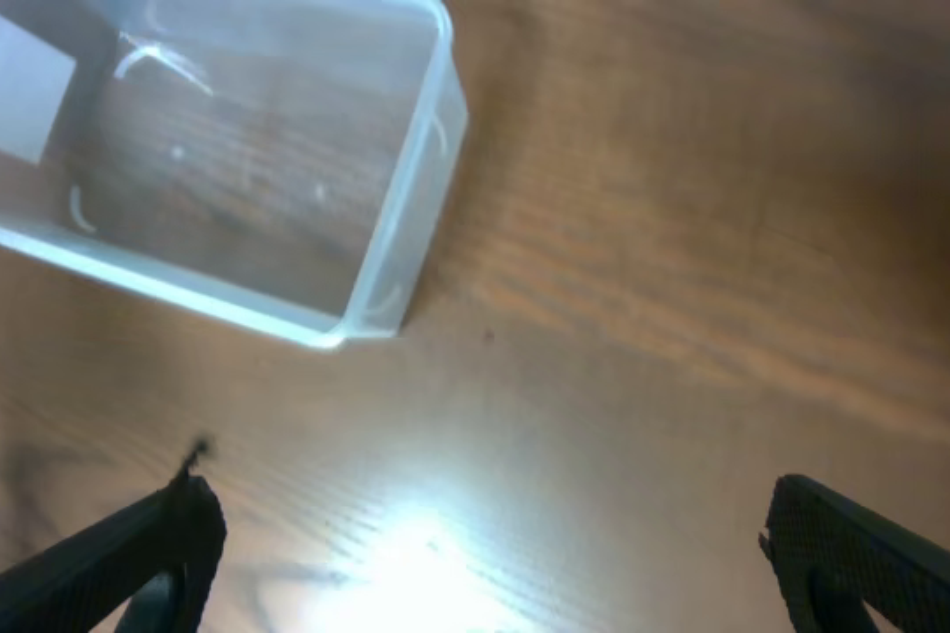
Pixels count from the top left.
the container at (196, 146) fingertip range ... 0.42m.
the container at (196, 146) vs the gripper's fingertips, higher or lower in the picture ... Higher.
